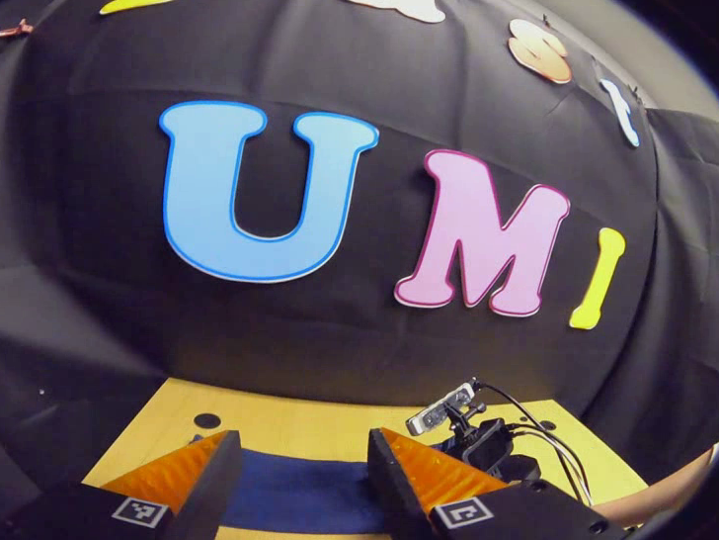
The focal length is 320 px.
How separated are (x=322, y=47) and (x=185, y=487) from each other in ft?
2.048

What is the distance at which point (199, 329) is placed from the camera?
1.750 feet

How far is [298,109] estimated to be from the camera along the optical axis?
17.32 inches

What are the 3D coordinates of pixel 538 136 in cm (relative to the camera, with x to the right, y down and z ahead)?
(37.7, -30.5, 51.6)

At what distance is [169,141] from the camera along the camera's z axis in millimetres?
409

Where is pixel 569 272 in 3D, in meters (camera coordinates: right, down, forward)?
(0.494, -0.002, 0.621)

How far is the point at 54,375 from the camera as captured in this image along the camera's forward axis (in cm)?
47.6

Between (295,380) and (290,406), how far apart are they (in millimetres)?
94

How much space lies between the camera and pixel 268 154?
0.452m

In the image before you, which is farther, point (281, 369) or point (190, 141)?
point (281, 369)

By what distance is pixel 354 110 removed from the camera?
1.496 feet

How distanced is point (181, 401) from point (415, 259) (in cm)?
59.7

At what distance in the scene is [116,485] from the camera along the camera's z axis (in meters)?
0.057

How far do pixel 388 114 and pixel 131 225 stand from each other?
486 millimetres

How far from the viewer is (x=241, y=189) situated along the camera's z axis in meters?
0.459

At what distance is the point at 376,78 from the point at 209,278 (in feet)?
1.598

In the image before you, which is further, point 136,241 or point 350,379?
point 350,379

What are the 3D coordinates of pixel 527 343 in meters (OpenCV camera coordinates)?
(0.413, 0.189, 0.667)

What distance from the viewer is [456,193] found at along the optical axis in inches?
20.50

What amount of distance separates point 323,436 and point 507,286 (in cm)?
51.6

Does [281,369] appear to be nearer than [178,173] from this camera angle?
No
